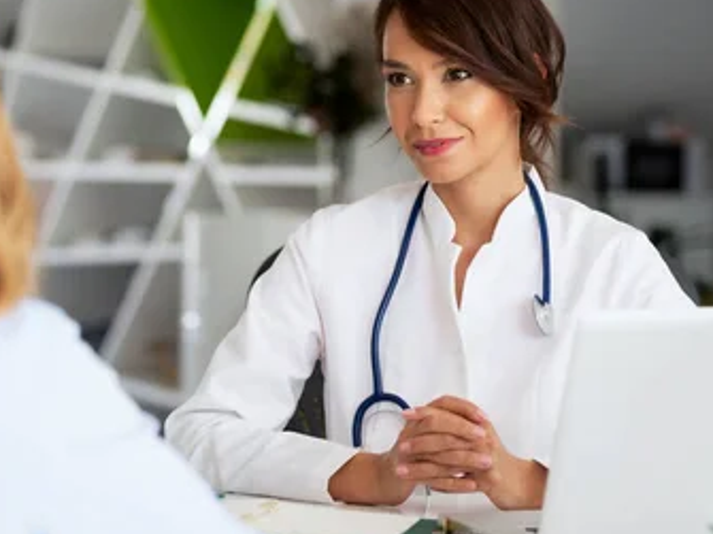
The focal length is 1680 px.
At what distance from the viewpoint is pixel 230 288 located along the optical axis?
5.35m

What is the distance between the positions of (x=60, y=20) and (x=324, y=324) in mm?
4763

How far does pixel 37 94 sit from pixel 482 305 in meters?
4.86

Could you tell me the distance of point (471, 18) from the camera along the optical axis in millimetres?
2245

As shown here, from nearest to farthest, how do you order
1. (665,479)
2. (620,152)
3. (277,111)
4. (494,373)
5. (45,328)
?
(45,328)
(665,479)
(494,373)
(277,111)
(620,152)

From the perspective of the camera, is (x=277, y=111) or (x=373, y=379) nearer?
(x=373, y=379)

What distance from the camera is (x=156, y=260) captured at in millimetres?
6438

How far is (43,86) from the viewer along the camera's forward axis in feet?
22.4

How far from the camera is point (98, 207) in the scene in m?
6.85

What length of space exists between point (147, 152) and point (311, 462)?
472 cm

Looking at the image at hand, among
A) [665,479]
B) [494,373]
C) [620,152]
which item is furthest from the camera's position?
[620,152]

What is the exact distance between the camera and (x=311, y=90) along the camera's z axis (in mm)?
5502

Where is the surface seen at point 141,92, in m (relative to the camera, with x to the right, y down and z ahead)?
(-0.83, -0.68, 6.48)

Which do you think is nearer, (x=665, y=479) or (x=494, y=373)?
(x=665, y=479)

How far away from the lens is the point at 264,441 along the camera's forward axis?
2.08m

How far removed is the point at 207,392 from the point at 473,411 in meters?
0.46

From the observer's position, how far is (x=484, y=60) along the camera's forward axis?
2.25m

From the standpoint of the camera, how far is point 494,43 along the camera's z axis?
224 centimetres

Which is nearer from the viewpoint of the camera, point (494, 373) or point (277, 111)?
point (494, 373)

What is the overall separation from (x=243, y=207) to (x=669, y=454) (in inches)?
187

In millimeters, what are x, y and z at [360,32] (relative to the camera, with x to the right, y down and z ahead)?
(14, -764, 5458)

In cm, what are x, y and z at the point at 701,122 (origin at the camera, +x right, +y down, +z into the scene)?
(191, -80, 931)

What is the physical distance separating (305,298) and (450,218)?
0.23 metres
